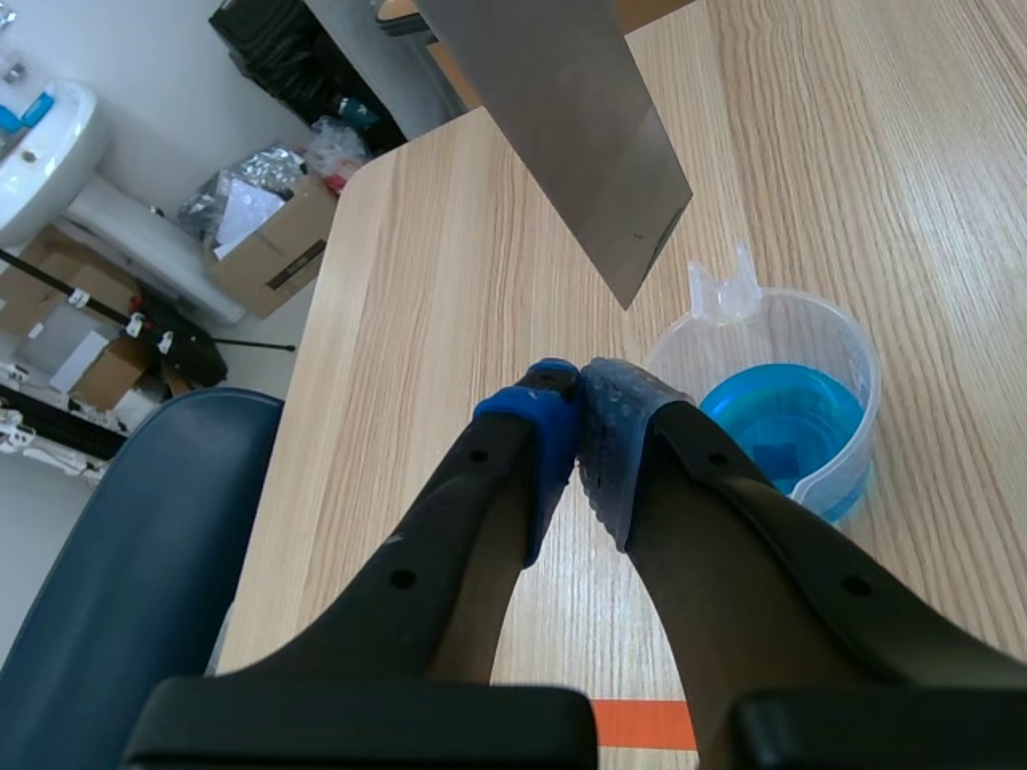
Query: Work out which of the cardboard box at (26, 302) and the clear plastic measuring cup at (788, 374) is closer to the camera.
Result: the clear plastic measuring cup
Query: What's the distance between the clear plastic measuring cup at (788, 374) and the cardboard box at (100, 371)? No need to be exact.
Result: approx. 214 centimetres
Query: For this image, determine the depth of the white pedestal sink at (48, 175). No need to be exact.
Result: approx. 167 centimetres
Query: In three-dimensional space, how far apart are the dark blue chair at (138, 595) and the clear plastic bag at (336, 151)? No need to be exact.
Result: approx. 184 centimetres
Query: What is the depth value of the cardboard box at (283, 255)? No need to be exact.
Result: approx. 206 centimetres
